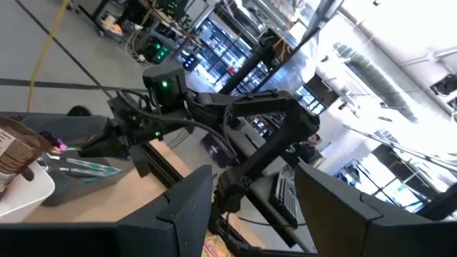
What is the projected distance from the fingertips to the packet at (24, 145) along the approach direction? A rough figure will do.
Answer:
18 cm from the fingertips.
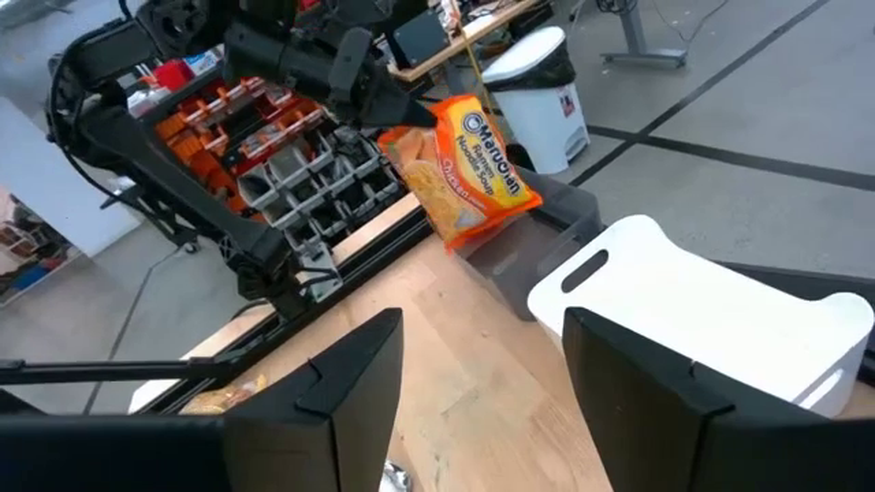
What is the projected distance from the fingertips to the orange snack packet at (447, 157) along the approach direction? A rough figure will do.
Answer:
37 cm from the fingertips.
